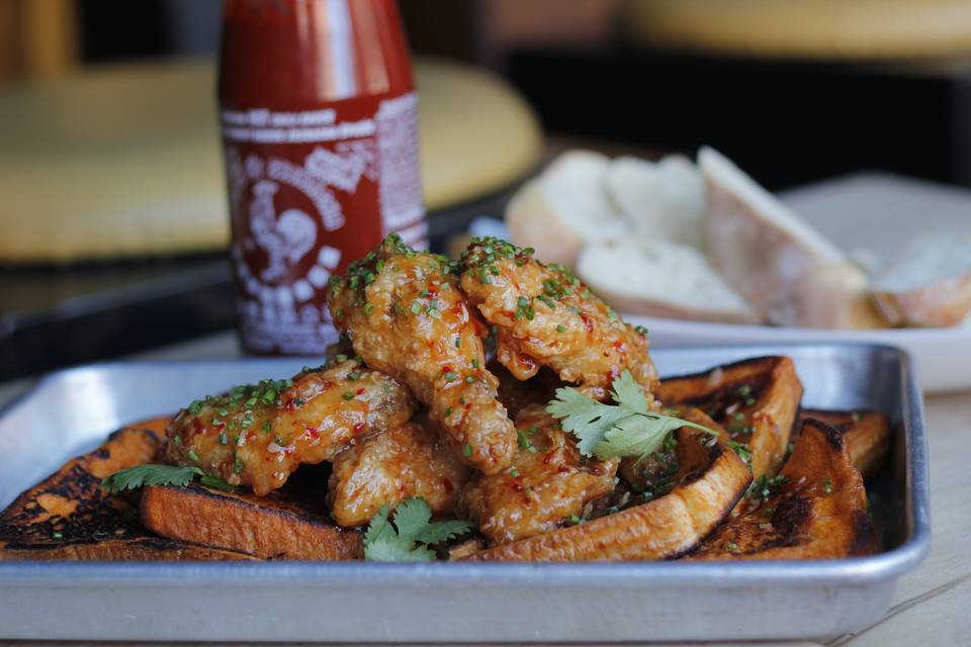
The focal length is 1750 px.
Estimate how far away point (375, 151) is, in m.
0.745
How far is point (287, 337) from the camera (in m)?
0.765
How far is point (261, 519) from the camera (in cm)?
54.6
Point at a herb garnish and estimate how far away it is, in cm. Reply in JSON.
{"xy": [615, 422], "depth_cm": 55.4}
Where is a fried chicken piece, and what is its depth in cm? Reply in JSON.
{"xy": [287, 424], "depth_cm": 55.7}
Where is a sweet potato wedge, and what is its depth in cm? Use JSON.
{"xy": [648, 519], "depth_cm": 51.9}
